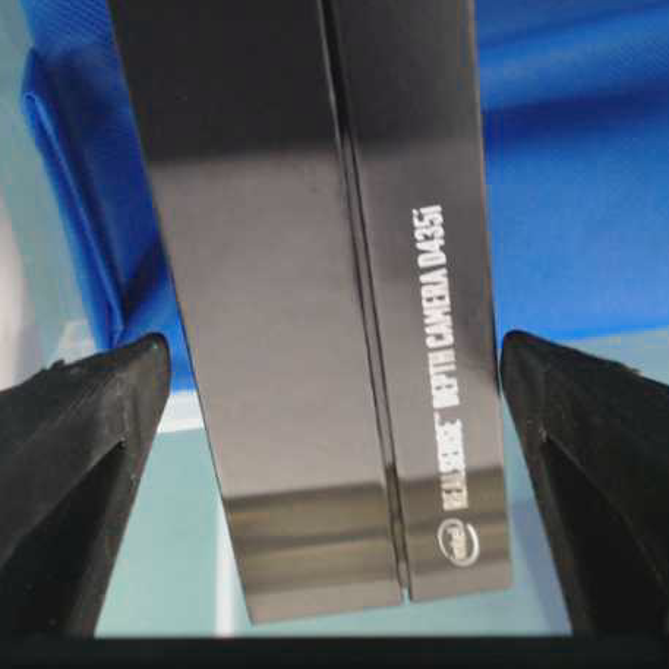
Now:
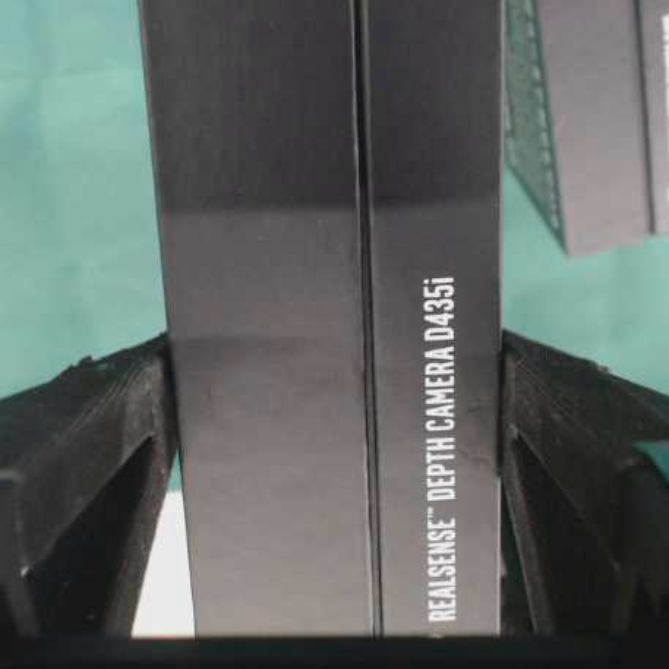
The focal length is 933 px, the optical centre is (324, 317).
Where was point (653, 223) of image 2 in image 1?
out of view
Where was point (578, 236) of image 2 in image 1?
out of view
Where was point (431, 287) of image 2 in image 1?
moved
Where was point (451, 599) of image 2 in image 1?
out of view
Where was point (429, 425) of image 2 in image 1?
out of view
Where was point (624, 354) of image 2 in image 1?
out of view
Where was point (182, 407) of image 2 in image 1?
moved
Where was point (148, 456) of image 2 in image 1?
on the gripper
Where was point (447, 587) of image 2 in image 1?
out of view
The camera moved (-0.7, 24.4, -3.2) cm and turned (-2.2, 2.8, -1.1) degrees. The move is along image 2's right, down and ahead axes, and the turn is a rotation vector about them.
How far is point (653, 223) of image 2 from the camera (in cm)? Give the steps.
Same point in image 1: out of view, so can't triangulate
Depth ≈ 36.0 cm
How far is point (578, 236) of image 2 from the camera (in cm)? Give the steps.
Same point in image 1: out of view, so can't triangulate
Depth ≈ 36.0 cm
